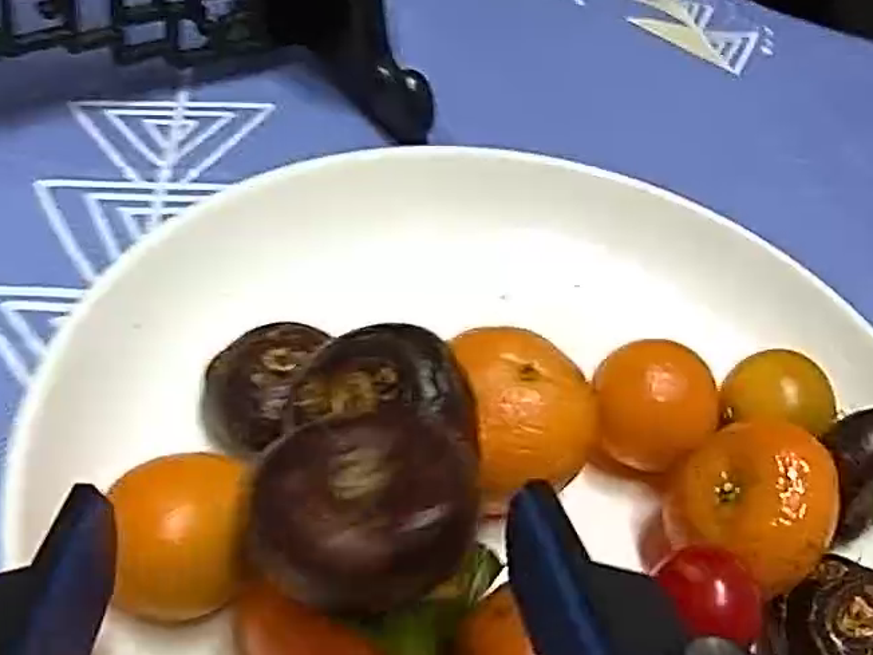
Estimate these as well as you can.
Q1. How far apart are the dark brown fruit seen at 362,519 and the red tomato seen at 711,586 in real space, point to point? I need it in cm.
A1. 8.0 centimetres

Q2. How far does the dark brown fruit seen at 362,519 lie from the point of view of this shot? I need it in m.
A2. 0.129 metres

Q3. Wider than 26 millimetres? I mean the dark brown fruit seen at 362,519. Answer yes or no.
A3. yes

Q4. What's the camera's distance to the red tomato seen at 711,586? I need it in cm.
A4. 14.8 centimetres

